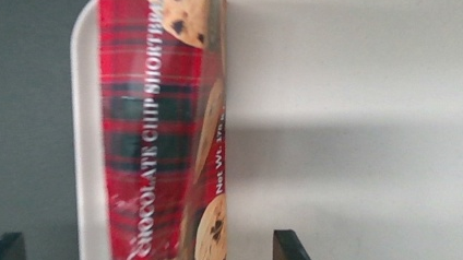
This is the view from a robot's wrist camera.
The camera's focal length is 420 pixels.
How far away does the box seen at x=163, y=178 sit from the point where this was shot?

0.135 meters

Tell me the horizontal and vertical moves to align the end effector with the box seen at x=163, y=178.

right: 0.007 meters, up: 0.031 meters

